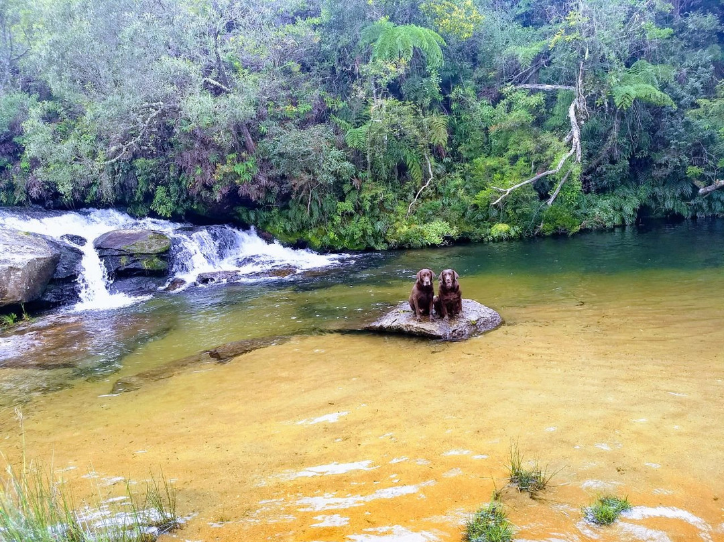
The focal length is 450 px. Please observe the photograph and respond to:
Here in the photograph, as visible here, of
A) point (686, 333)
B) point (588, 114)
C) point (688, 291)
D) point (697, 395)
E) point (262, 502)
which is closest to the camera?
point (262, 502)

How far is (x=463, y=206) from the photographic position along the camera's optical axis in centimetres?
1631

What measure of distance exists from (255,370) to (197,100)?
10.6 metres

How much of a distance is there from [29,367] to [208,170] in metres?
9.82

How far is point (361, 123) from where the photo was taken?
1703 centimetres

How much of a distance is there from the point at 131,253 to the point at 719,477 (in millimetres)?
13100

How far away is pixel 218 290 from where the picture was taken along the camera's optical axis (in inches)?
450

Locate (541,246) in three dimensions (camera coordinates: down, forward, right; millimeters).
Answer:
(-772, 14227, 5676)

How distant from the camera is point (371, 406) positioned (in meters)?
4.45

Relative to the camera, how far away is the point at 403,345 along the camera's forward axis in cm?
632

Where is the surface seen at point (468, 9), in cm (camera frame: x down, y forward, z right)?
(-1024, 1769, 417)

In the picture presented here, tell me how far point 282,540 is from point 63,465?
2.35 m

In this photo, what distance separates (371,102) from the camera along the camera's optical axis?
16125 mm

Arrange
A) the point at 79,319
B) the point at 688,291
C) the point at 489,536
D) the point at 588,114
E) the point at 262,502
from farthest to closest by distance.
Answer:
1. the point at 588,114
2. the point at 79,319
3. the point at 688,291
4. the point at 262,502
5. the point at 489,536

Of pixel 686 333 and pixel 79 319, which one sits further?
pixel 79 319

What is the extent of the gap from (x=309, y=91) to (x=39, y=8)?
12.9 meters

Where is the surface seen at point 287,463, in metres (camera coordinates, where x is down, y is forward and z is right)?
(1.50, 3.51, -0.58)

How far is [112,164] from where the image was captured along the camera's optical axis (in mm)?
15672

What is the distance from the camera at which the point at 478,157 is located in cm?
1719

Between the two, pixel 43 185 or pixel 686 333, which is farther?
pixel 43 185

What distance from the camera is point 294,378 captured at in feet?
17.7

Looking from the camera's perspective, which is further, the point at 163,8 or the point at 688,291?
the point at 163,8

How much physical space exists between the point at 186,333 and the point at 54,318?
13.1ft
